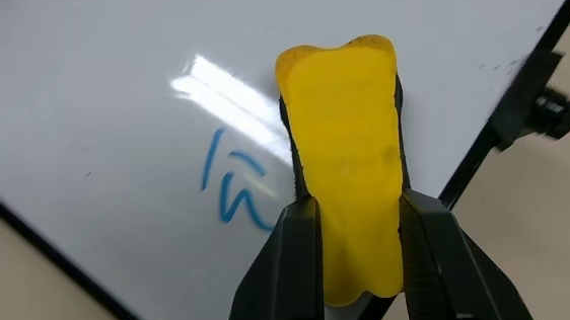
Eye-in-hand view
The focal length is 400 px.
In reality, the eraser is 2.9 cm wide.
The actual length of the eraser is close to 6.5 cm.
